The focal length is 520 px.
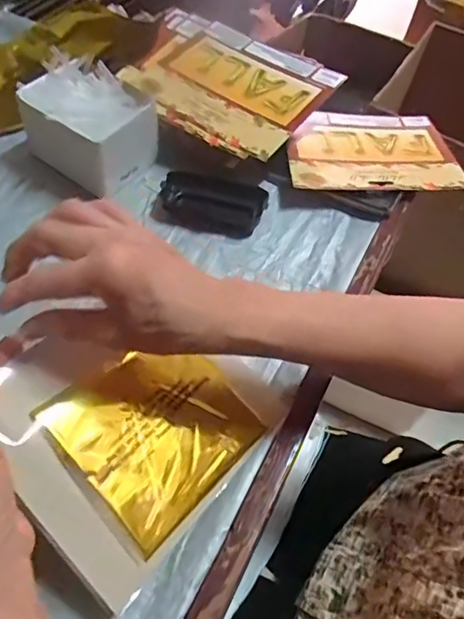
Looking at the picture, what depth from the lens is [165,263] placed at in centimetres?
31.2

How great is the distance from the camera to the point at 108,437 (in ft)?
1.163

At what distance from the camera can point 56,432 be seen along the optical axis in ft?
1.118

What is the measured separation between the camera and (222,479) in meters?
0.387

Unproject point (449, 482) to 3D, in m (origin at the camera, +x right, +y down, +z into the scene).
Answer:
(0.131, 0.104, 0.315)

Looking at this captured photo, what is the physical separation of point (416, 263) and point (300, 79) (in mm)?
622

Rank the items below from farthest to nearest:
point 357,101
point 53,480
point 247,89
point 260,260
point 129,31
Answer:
point 357,101 > point 129,31 > point 247,89 > point 260,260 > point 53,480

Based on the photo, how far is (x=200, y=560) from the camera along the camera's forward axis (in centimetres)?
36.1

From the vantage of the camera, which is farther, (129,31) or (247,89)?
(129,31)

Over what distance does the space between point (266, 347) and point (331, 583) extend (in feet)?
0.564

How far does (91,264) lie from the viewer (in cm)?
30.0

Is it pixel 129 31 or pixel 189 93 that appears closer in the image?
pixel 189 93

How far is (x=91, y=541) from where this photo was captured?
33.1 cm

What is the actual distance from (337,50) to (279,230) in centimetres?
111.6

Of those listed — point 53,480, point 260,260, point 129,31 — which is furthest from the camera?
point 129,31

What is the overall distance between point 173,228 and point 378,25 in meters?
2.533

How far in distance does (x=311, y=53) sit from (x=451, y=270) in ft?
2.621

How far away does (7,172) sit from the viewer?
57.3cm

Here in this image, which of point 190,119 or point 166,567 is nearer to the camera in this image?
point 166,567

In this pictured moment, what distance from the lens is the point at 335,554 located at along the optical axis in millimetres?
379

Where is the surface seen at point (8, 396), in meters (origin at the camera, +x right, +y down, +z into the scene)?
(-0.150, 0.058, 0.348)

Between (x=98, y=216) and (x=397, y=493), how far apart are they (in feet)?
0.897

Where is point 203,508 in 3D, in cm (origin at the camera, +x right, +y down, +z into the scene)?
(-2.0, 14.0, 37.0)
